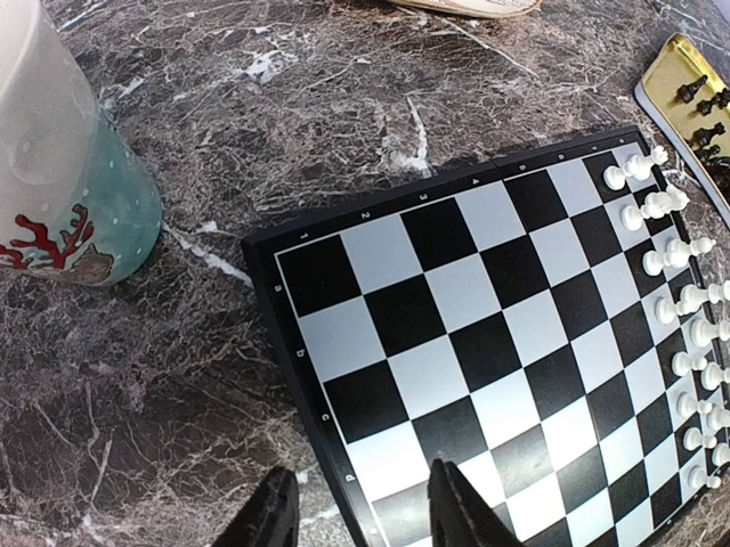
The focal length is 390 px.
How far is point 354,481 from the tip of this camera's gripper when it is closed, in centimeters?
8.5

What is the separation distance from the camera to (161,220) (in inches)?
7.77

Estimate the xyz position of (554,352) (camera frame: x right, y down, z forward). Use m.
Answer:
(0.105, 0.041, 0.185)

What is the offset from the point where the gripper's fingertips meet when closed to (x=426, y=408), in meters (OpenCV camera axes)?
(0.031, 0.009, 0.082)

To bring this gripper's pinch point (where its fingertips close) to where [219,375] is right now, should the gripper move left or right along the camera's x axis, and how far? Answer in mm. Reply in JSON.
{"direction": "left", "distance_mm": 71}

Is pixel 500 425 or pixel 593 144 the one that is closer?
pixel 500 425

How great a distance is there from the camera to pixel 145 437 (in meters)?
0.18

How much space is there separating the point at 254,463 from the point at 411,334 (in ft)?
0.34

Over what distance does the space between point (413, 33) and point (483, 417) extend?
0.25 m

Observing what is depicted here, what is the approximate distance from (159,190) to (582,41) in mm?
345

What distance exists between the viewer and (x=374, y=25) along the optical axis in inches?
9.23

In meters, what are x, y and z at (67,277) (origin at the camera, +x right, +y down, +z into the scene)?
(-0.131, 0.001, 0.146)

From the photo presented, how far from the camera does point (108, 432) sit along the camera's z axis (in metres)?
0.17

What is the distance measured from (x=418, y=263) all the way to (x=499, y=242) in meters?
0.05

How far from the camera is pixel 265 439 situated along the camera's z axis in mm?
182

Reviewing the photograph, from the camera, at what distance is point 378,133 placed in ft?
0.71

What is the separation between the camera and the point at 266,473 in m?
0.18

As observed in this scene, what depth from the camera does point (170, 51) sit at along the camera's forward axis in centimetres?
21.9

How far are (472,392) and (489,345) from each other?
0.02 m

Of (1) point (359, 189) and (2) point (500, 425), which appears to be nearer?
(2) point (500, 425)

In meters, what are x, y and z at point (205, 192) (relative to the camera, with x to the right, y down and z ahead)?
(-0.083, -0.046, 0.203)

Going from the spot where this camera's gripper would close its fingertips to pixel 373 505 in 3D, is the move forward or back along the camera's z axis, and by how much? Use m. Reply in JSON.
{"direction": "forward", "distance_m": 0.072}

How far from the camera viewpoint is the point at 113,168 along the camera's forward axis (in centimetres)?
13.1

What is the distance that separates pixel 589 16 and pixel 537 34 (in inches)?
3.48

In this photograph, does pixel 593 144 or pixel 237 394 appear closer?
pixel 237 394
